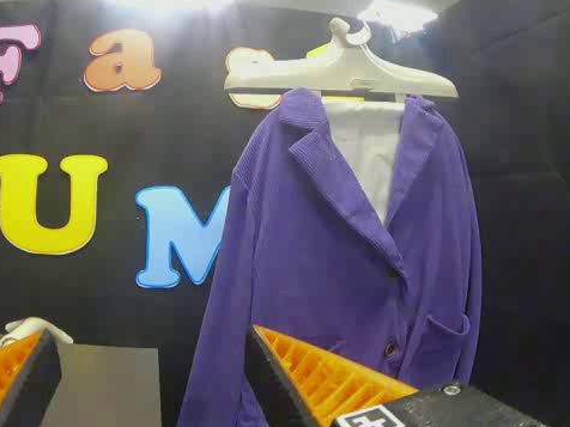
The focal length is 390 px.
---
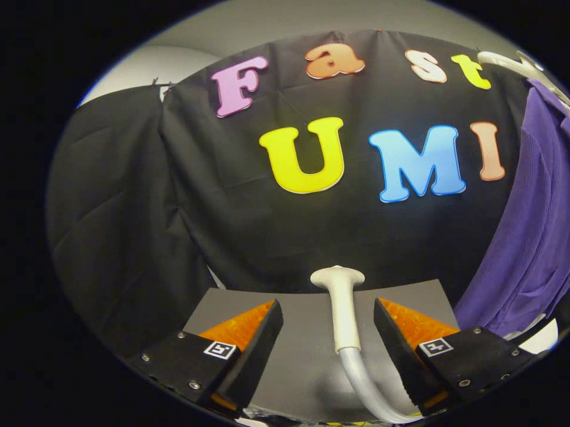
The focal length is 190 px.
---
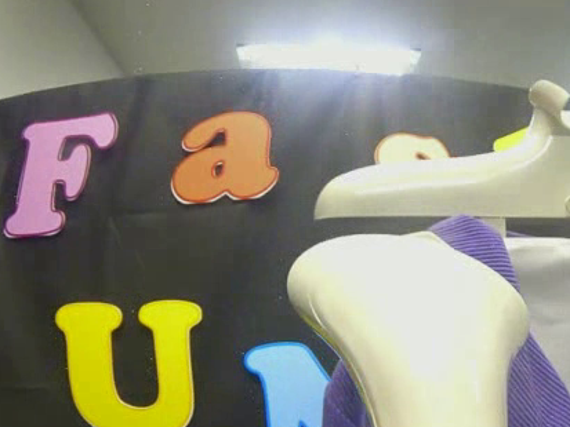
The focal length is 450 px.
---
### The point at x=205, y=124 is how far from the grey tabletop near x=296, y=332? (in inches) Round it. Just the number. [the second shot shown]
33

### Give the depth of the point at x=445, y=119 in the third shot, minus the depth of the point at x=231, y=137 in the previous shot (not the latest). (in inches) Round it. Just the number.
14

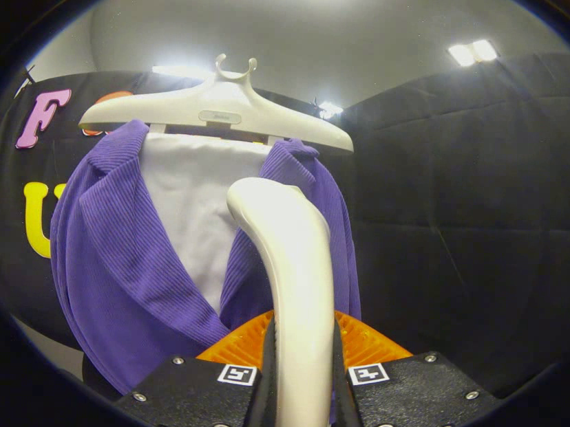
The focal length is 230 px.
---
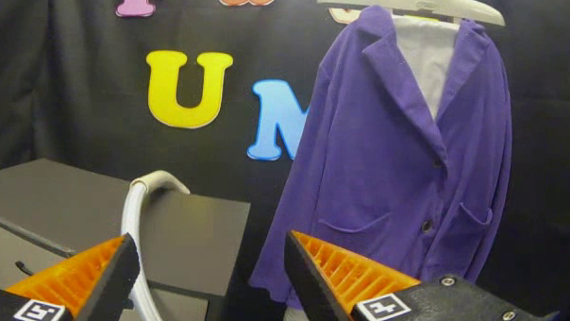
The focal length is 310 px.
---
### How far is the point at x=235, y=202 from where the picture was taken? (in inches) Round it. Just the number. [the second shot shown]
30

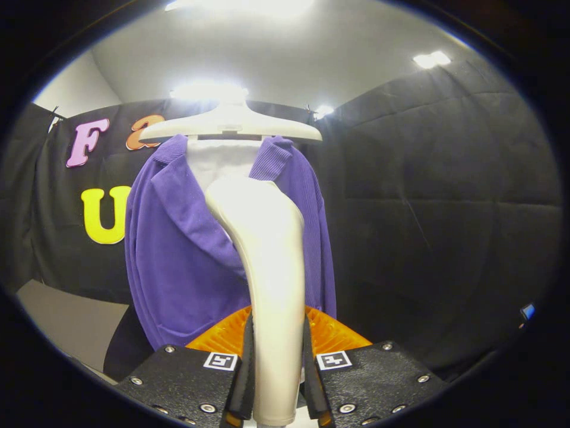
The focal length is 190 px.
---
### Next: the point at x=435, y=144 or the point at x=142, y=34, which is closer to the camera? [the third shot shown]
point at x=435, y=144

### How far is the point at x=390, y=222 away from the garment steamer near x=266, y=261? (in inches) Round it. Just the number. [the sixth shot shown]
28

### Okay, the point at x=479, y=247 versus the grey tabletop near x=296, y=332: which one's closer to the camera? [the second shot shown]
grey tabletop near x=296, y=332

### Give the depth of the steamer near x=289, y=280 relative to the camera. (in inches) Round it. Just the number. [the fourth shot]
5

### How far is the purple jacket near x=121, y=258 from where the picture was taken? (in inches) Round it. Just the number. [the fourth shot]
6

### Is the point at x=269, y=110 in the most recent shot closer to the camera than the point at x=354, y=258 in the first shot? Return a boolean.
False

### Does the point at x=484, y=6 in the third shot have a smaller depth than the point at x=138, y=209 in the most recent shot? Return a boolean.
False

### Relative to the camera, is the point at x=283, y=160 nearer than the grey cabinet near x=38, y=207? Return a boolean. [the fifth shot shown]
False

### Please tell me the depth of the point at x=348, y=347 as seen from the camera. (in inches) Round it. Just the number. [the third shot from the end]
3

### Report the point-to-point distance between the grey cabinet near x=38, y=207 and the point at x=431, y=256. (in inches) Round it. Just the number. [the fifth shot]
26

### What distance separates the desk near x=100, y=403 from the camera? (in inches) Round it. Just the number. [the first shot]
14

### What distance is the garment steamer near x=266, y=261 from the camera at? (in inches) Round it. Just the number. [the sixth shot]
5

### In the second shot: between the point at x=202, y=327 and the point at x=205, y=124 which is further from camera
point at x=205, y=124

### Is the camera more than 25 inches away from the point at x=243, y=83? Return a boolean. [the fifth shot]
True

